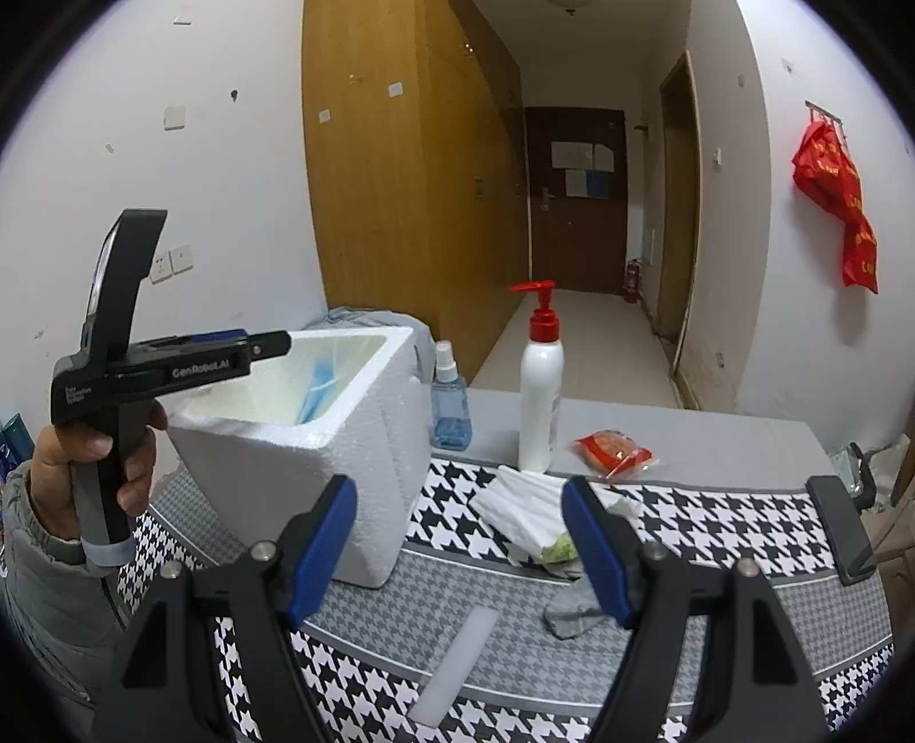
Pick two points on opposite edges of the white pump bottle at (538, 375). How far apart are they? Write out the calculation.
Real size ~ 3.8 cm
Edges: (520, 376), (562, 375)
Size in pixels = sqrt((562 - 520)**2 + (376 - 375)**2) = 42 px
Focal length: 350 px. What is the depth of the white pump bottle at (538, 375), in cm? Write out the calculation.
Distance from the camera = focal length * real size / size in pixels = 350 * 3.8 / 42 = 31.7 cm
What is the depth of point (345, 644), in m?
0.21
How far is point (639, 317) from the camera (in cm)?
281.7
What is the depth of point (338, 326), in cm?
146.2
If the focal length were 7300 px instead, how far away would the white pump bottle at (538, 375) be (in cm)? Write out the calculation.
Distance from the camera = focal length * real size / size in pixels = 7300 * 3.8 / 42 = 660.5 cm
